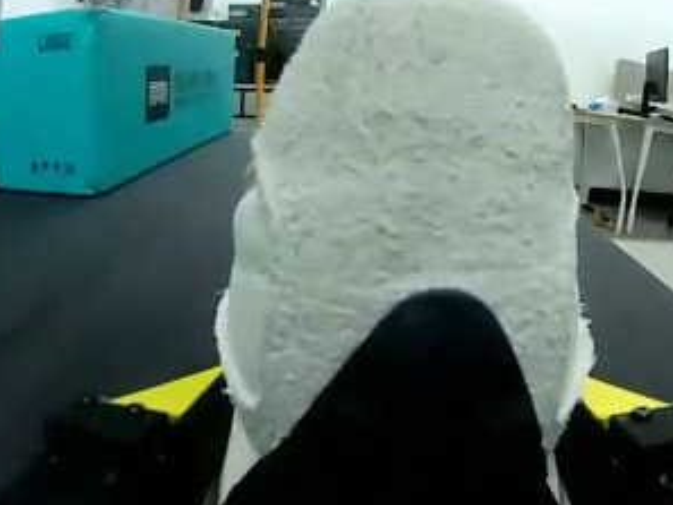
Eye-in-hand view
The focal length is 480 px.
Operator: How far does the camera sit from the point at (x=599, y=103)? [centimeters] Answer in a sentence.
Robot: In camera coordinates, the point at (x=599, y=103) has a depth of 268.5 cm.
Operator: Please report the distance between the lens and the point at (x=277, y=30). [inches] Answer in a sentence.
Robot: The camera is separated from the point at (x=277, y=30) by 100.9 in.
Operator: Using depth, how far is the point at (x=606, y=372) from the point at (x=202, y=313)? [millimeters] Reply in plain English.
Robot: Straight-line distance, the point at (x=606, y=372) to the point at (x=202, y=313): 175 mm.
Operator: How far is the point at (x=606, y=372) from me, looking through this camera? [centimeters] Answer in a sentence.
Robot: The depth of the point at (x=606, y=372) is 16.8 cm.
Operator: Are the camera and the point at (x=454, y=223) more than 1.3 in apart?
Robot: Yes
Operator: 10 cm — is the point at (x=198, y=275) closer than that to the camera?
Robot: No
